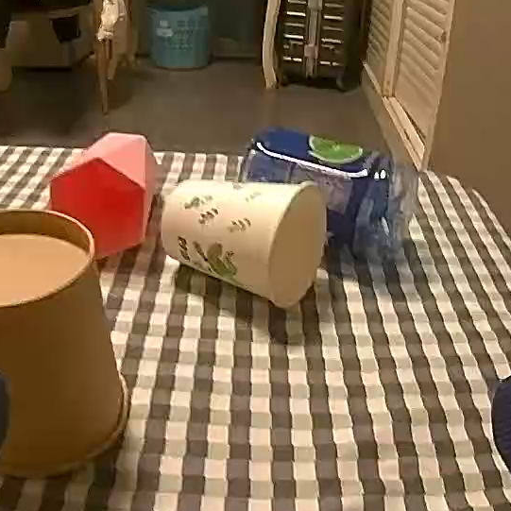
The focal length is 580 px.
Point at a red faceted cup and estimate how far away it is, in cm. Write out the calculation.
Position in the image: (108, 201)
Endpoints: (76, 153), (148, 224)
Span in pixels = sqrt((148 - 76)^2 + (224 - 153)^2) = 101 px
Actual span: about 6.2 cm
Distance from the camera = focal length * actual span / span in pixels = 580 * 6.2 / 101 = 35.6 cm
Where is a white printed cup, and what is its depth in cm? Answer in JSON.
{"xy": [249, 239], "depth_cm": 30.5}
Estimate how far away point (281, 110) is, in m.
2.191
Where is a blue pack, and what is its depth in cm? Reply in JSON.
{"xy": [330, 187], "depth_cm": 35.5}
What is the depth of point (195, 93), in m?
2.286
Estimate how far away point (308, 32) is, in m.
2.326
